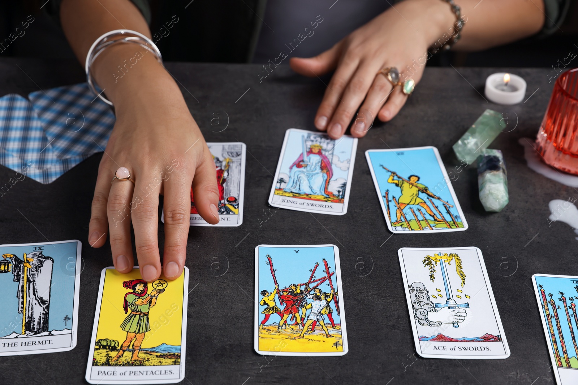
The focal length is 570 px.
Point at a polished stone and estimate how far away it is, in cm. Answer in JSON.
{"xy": [492, 180], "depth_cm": 49.3}
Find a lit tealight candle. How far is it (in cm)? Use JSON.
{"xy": [505, 88], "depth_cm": 59.7}
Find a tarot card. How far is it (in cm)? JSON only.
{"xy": [452, 303], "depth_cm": 43.1}
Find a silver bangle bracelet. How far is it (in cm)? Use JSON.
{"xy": [111, 41], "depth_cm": 56.2}
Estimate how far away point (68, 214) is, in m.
0.482
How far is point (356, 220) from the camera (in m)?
0.481
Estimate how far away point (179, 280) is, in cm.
44.3
